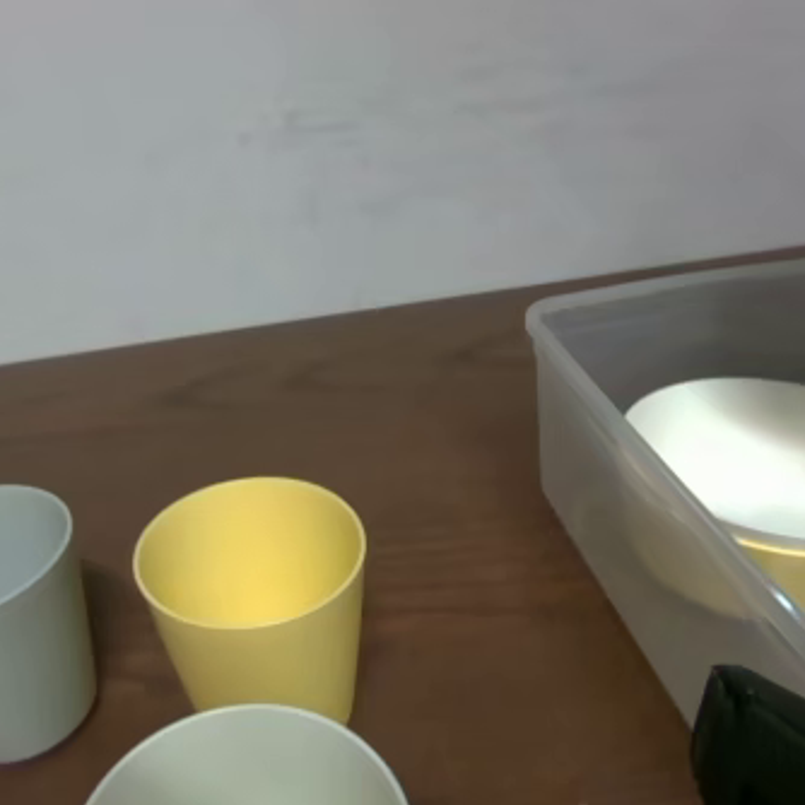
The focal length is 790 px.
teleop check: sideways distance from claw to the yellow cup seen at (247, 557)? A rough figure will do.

Just about 22 mm to the left.

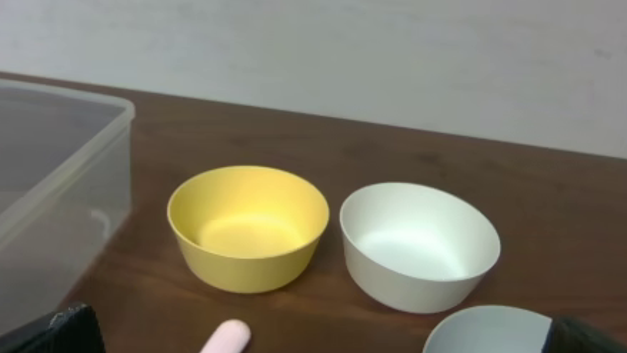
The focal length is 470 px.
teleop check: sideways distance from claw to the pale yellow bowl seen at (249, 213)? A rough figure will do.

Just about 57 mm to the left.

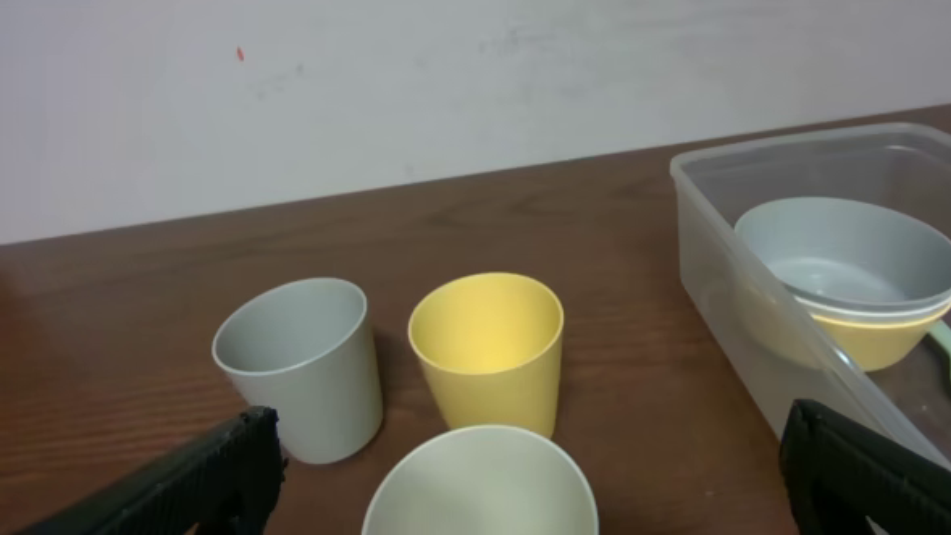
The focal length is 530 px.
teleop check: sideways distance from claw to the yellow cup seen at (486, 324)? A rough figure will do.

Just about 19 mm to the left.

